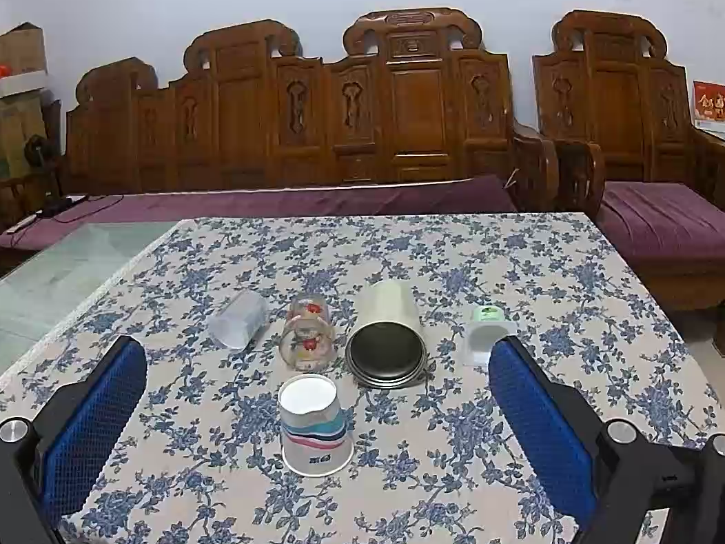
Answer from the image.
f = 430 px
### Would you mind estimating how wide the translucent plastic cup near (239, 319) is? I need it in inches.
Roughly 2.4in.

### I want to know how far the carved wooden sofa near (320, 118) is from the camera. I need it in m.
Roughly 1.626m.

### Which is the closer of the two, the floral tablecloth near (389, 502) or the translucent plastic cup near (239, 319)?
The floral tablecloth.

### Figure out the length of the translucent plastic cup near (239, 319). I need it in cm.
Roughly 9.3cm.

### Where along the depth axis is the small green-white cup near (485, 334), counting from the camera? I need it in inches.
Roughly 18.2in.

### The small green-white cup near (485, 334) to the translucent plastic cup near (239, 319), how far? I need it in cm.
Roughly 31.8cm.

